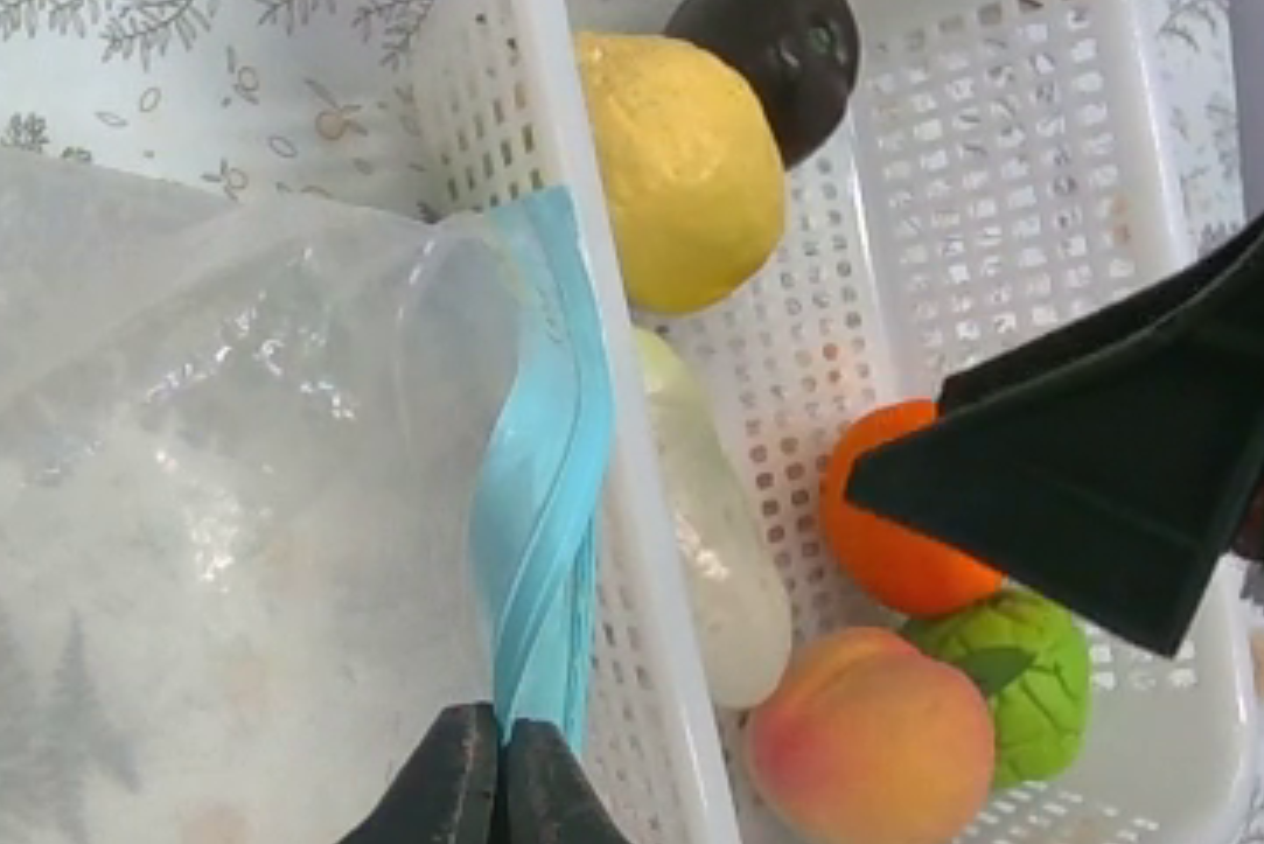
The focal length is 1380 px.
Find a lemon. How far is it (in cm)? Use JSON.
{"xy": [684, 141], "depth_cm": 36.0}
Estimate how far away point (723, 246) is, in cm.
37.4
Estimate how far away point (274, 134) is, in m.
0.38
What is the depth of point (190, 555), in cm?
35.9
